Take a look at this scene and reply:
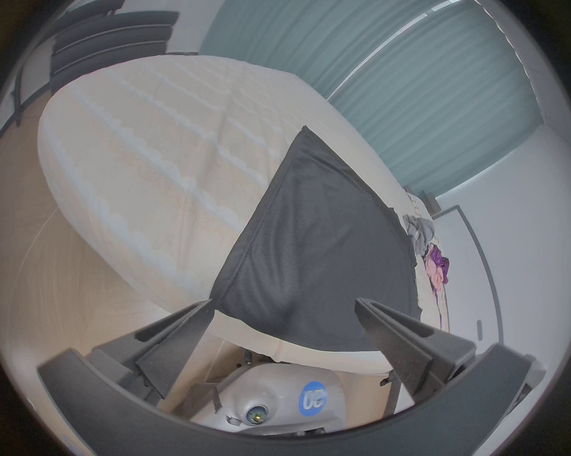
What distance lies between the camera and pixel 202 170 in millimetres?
159

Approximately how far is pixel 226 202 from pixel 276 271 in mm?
93

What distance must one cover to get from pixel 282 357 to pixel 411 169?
2.044 metres

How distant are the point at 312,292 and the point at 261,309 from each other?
0.215 ft

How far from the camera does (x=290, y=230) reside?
193mm

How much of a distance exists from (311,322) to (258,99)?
1.567ft

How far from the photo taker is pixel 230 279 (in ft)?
0.436

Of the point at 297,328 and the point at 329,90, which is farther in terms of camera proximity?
the point at 329,90

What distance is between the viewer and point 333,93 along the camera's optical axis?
3.682ft

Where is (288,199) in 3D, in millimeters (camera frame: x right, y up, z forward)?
(6, 41, 217)

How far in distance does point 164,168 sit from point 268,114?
27.6 centimetres

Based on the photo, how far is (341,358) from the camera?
0.178m

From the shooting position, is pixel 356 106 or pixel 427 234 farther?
pixel 356 106

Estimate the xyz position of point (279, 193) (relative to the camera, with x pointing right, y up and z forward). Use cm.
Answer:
(-0.8, 4.8, 21.1)

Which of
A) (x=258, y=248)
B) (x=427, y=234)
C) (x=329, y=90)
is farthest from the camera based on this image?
(x=329, y=90)

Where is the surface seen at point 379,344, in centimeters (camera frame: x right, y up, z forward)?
(5.0, -6.2, 6.1)

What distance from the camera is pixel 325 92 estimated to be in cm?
113.4

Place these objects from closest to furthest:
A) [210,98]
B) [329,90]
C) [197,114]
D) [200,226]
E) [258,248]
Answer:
[200,226]
[258,248]
[197,114]
[210,98]
[329,90]

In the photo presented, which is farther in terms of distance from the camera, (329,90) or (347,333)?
(329,90)

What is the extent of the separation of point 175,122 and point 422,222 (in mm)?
944

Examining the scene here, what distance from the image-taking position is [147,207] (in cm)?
11.3

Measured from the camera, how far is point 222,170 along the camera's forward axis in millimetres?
177

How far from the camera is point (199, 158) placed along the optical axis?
161 mm
